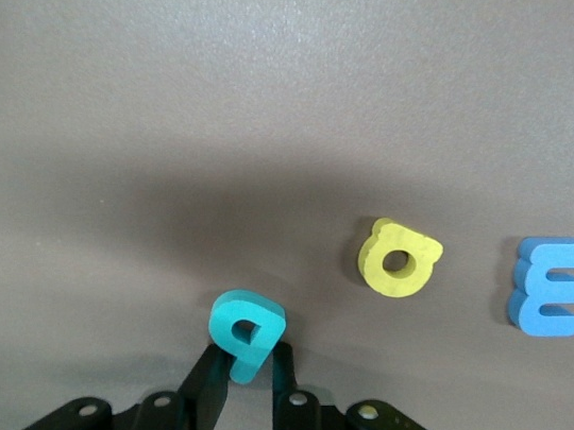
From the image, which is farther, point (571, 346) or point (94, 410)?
point (571, 346)

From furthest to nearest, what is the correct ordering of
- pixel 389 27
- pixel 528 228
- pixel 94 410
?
pixel 528 228 > pixel 389 27 > pixel 94 410

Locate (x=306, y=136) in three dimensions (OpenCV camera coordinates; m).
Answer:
(0.006, -0.026, 0.134)

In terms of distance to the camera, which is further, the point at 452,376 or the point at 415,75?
the point at 452,376

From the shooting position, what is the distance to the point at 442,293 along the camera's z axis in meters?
0.15

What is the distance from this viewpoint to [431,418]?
0.547 ft

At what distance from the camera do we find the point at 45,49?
0.12 meters

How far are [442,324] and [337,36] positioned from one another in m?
0.11

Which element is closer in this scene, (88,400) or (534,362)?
(88,400)

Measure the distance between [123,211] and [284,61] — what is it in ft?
0.24

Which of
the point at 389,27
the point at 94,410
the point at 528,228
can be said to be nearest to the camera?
the point at 94,410

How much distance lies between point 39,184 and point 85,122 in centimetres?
2.6

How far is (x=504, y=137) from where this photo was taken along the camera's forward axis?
140mm

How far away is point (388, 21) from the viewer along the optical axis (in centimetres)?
12.7

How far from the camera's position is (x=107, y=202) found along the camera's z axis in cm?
13.5

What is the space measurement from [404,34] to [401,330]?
0.339 feet

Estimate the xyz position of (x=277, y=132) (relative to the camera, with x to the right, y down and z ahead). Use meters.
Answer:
(-0.003, -0.027, 0.133)

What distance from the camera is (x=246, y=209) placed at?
0.456ft

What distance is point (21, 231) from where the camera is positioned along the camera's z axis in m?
0.14

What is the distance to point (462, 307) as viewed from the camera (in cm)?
15.5

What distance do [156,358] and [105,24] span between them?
11.5cm

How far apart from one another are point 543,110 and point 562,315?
7.4 centimetres

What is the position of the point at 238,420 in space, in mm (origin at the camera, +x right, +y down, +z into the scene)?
(-19, 81, 160)
